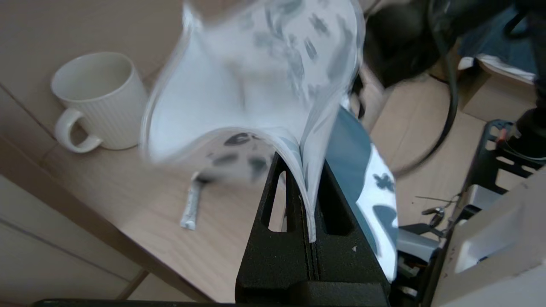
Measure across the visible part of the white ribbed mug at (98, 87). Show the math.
Actual span ≈ 12.5 cm
Opposite edges: (96, 53), (103, 147)
Span in pixels = √((103 − 96)² + (147 − 53)²) = 94 px
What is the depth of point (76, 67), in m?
0.36
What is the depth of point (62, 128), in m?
0.32
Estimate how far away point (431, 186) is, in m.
1.19
